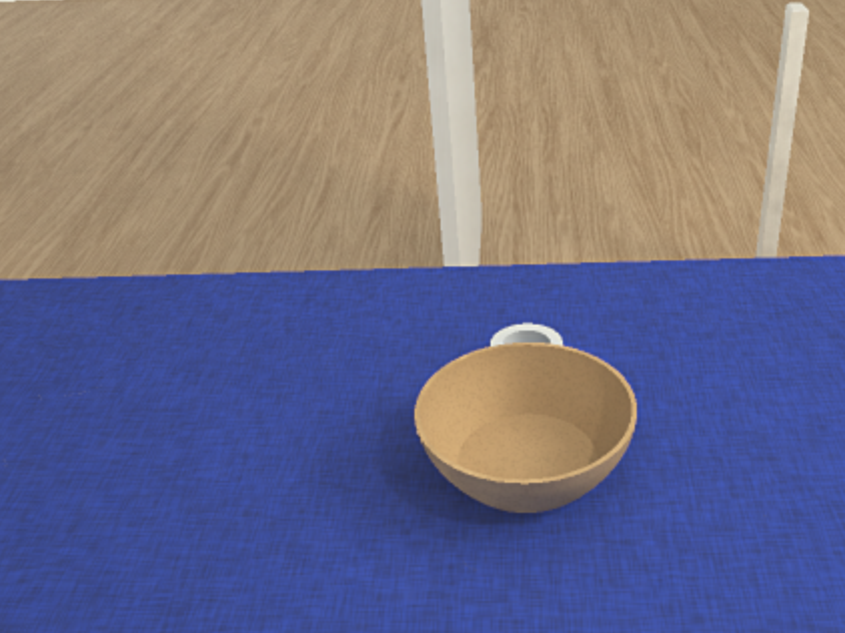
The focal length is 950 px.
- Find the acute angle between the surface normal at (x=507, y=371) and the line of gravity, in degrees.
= 67
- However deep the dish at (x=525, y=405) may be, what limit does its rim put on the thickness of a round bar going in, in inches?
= 4.6
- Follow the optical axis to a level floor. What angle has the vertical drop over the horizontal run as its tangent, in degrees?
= 33
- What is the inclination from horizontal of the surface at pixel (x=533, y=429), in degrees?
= 0
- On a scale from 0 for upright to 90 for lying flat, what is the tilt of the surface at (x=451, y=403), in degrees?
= 27
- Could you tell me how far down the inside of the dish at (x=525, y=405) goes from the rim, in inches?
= 1.5
